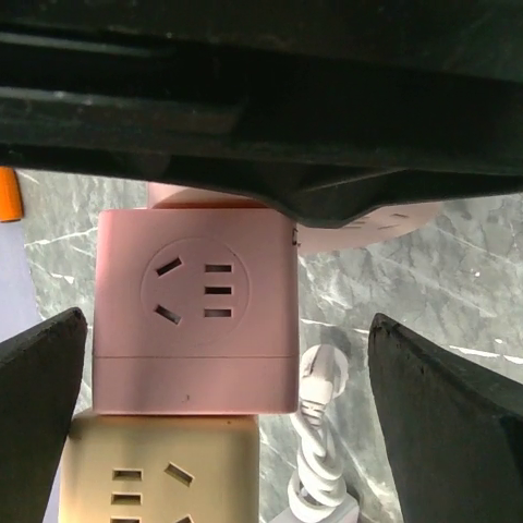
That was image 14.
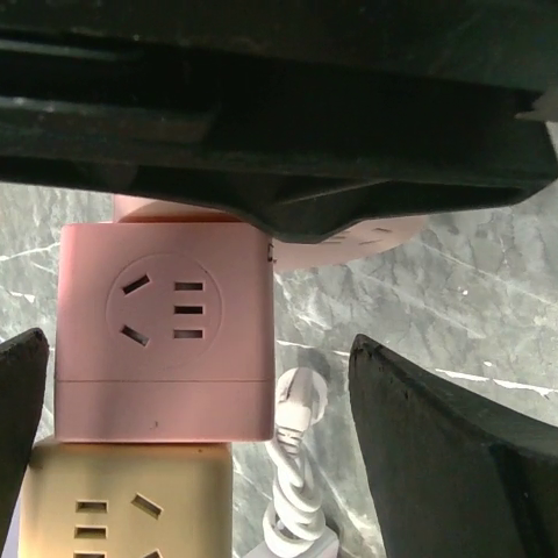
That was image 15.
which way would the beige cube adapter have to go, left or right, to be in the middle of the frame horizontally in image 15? right
